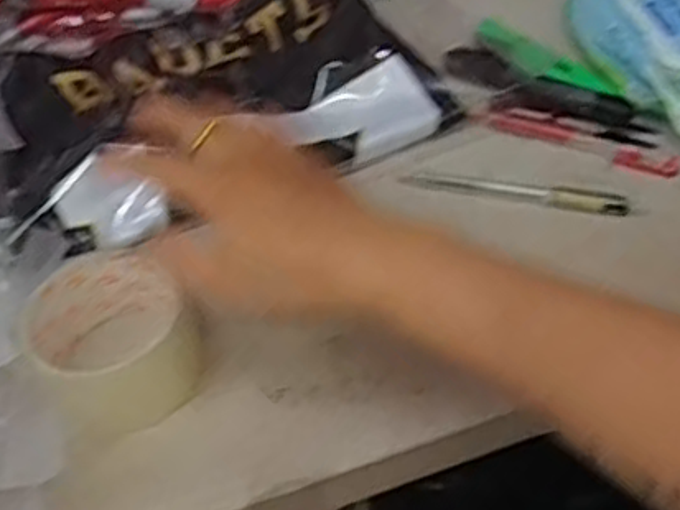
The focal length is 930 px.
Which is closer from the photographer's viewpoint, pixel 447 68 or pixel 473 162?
pixel 473 162

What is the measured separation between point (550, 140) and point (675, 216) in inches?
3.60

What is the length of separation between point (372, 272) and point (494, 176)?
182 mm

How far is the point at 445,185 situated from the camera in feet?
1.795

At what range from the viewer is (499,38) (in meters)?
0.630

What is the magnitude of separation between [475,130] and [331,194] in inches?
7.37

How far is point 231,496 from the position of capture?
0.435 metres

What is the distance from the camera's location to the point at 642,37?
57.0 cm

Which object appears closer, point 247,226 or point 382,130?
point 247,226

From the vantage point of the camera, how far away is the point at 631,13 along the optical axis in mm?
584

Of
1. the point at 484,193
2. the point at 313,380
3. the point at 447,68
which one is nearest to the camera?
the point at 313,380

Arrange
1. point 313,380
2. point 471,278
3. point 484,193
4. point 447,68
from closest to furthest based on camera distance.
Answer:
point 471,278
point 313,380
point 484,193
point 447,68

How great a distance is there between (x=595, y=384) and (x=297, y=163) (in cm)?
16.6

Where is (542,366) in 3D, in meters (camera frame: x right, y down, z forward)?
(0.080, 0.044, 0.371)

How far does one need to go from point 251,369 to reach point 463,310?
148 mm

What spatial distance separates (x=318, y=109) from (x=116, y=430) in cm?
23.5

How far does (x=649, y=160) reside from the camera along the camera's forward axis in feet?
1.780

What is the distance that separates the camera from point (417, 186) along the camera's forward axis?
54.9 centimetres

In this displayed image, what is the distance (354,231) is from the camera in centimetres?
40.5

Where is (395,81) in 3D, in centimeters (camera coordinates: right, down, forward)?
(3.5, -11.0, 58.7)

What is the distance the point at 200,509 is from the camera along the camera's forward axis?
17.18 inches

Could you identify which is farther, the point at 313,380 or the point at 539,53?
the point at 539,53

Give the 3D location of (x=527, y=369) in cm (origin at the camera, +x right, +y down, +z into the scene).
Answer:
(7.5, 4.5, 37.3)
